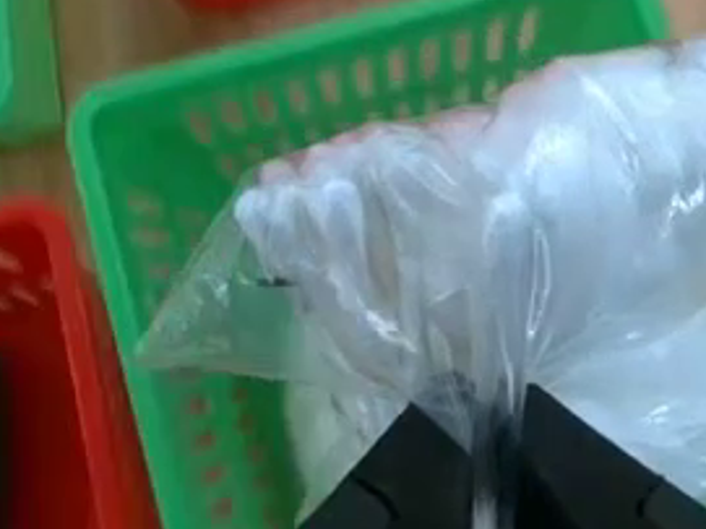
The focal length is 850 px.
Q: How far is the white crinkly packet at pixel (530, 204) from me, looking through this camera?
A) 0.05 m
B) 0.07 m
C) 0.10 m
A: C
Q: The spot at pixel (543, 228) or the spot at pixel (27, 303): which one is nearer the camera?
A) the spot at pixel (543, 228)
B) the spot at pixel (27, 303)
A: A
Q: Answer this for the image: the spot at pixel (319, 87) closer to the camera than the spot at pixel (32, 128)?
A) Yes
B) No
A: A
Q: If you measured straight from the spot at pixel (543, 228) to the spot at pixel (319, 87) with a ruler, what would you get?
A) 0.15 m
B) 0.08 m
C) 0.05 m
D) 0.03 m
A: B
